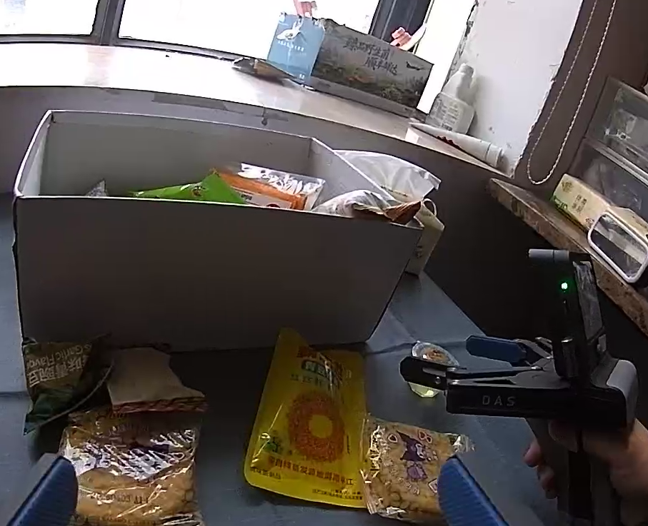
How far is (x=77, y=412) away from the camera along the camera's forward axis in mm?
208

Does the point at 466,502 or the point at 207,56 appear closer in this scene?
the point at 466,502

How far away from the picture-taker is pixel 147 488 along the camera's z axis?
18.5cm

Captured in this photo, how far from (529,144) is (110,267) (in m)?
0.83

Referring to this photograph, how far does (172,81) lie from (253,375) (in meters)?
0.43

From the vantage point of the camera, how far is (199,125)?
419 mm

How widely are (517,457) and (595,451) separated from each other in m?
0.13

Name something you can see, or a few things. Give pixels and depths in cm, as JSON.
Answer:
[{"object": "yellow pouch", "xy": [313, 421], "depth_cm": 27.0}, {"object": "green pack", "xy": [55, 380], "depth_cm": 21.0}, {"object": "white cardboard box", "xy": [211, 271], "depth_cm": 27.7}]

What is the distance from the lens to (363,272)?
0.34 meters

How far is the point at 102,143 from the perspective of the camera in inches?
14.88

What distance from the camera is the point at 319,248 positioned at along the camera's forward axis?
1.007ft

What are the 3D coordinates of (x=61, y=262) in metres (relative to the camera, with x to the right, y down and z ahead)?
(-0.151, -0.005, 0.222)

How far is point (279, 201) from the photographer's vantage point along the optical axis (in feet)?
1.18

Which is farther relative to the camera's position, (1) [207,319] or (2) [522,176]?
(2) [522,176]

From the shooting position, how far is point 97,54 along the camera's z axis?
25.76 inches

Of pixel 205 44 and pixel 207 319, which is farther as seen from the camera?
pixel 205 44

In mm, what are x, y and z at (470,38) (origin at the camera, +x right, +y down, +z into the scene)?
(360, -541, 910)

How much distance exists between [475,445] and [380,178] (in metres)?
0.33
